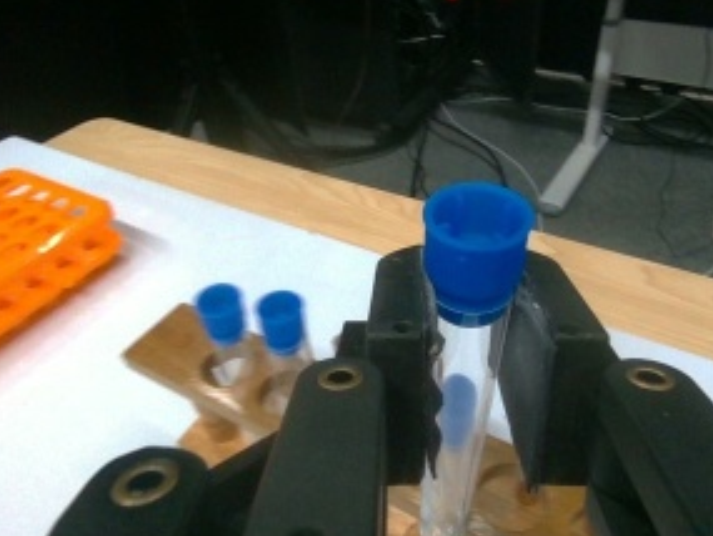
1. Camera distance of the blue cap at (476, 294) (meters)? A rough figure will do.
0.07 meters
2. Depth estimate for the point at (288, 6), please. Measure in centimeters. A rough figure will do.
147 centimeters
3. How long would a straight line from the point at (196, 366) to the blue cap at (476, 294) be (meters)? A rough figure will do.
0.18 meters
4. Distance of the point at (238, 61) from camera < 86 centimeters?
no
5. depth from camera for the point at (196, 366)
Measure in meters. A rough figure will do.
0.23 meters
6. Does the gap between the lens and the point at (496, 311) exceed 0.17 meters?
no
